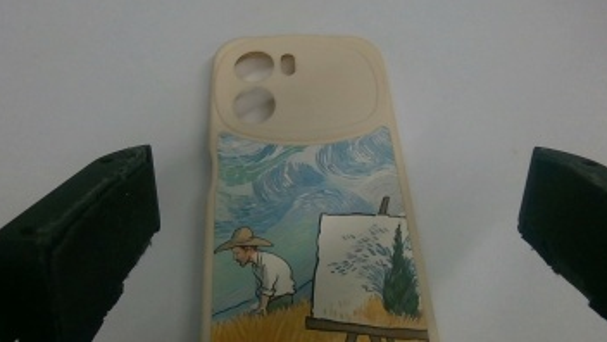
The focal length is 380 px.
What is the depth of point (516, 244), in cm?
15.9
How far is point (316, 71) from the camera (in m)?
0.18
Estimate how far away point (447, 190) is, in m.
0.17
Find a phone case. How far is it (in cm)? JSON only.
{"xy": [311, 204], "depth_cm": 15.2}
